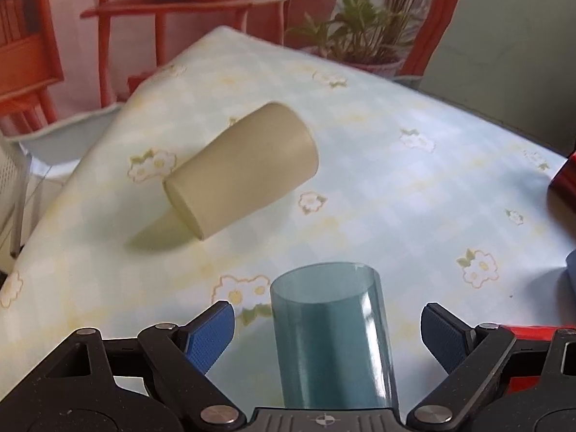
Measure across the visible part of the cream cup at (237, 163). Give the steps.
True size ~ 6.0 cm
Edge pixels: (218, 135), (266, 206)
Apparent size = sqrt((266 - 218)**2 + (206 - 135)**2) = 86 px
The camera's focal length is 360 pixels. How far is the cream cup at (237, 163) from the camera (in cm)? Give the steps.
Depth = focal length * true size / apparent size = 360 * 6.0 / 86 = 25.1 cm
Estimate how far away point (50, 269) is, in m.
0.207
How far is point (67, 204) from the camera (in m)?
0.240
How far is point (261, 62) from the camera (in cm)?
41.4
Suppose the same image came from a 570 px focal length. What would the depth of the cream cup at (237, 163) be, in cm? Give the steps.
Depth = focal length * true size / apparent size = 570 * 6.0 / 86 = 39.8 cm
